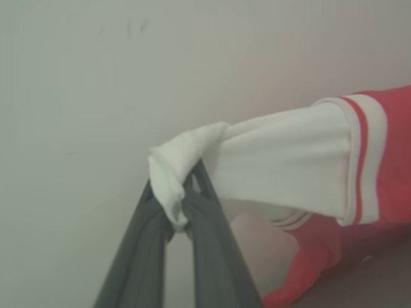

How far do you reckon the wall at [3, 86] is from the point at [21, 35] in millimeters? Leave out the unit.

50

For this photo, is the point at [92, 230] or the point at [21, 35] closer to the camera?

point at [21, 35]

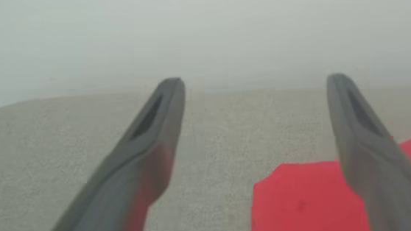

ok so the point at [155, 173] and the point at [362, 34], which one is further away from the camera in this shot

point at [362, 34]

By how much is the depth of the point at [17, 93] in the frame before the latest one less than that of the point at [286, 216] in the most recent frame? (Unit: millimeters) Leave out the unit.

57

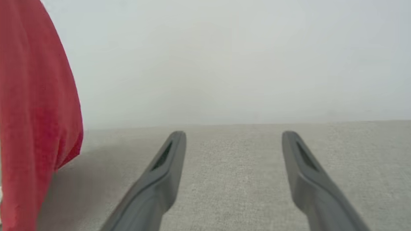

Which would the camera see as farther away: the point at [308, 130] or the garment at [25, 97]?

point at [308, 130]

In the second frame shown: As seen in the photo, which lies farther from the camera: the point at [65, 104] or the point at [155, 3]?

point at [155, 3]

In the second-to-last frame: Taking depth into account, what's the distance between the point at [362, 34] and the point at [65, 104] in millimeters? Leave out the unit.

486

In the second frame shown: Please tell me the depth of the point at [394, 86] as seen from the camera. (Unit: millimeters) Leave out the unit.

655

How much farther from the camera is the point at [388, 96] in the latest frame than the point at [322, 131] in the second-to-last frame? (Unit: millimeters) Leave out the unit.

100

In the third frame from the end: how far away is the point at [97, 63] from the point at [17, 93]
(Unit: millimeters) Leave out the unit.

80

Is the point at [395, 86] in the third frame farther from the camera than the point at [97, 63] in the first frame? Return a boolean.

True

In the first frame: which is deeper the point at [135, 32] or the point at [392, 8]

point at [392, 8]

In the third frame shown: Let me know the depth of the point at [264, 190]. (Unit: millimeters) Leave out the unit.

269

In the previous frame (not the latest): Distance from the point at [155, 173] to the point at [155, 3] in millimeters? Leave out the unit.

554

